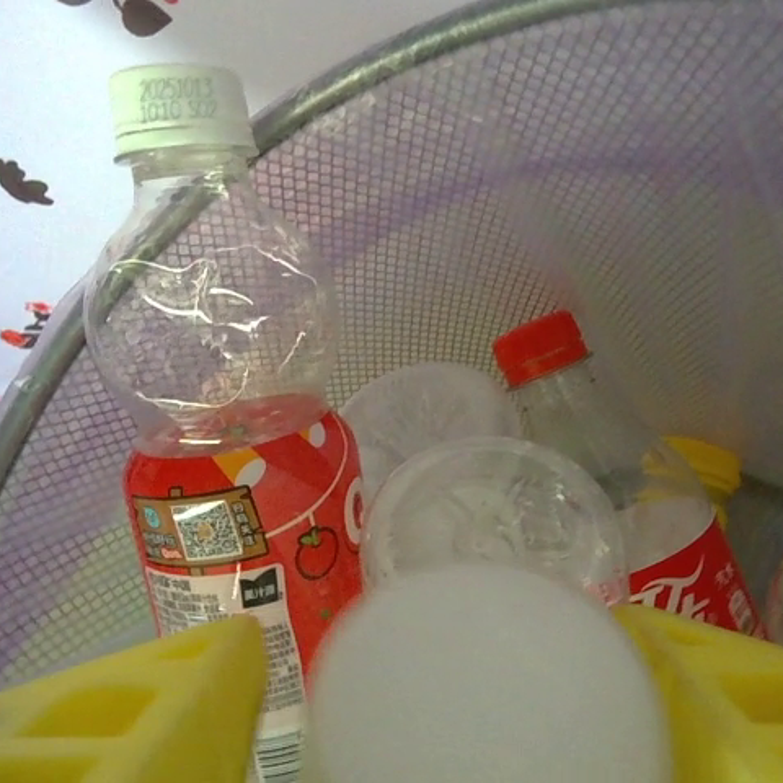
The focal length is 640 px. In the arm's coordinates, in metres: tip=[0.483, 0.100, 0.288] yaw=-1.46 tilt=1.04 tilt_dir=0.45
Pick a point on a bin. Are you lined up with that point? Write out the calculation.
Bin: pixel (681, 196)
Going straight down, the gripper lands at: (435, 641)
Gap right in the picture ≈ 0.049 m
Gap up in the picture ≈ 0.104 m
Picture right, in the arm's axes = (cos(yaw), sin(yaw)) = (cos(-1.46), sin(-1.46)) = (0.111, -0.994)
Picture up, in the arm's axes = (-sin(yaw), cos(yaw)) = (0.994, 0.111)
Move = gap right × picture right + gap up × picture up = 0.049 × (0.111, -0.994) + 0.104 × (0.994, 0.111) = (0.109, -0.037) m
Target = tip + move = (0.483, 0.100) + (0.109, -0.037) = (0.592, 0.063) m
Length of the move = √(0.109² + (-0.037)²) = 0.115 m
Lined up (within 0.02 m)? 0.115 ≥ 0.02, so no
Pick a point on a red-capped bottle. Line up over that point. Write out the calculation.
Red-capped bottle: pixel (550, 367)
Going straight down, the gripper lands at: (435, 641)
Gap right in the picture ≈ -0.005 m, ignoring height (the point only appears right of the landing spot because of the viewpoint)
Gap up in the picture ≈ 0.097 m
Picture right, in the arm's axes = (cos(yaw), sin(yaw)) = (cos(-1.46), sin(-1.46)) = (0.111, -0.994)
Picture up, in the arm's axes = (-sin(yaw), cos(yaw)) = (0.994, 0.111)
Move = gap right × picture right + gap up × picture up = -0.005 × (0.111, -0.994) + 0.097 × (0.994, 0.111) = (0.096, 0.016) m
Target = tip + move = (0.483, 0.100) + (0.096, 0.016) = (0.579, 0.116) m
Length of the move = √(0.096² + 0.016²) = 0.097 m
Lined up before the move (within 0.02 m)? 0.097 ≥ 0.02, so no
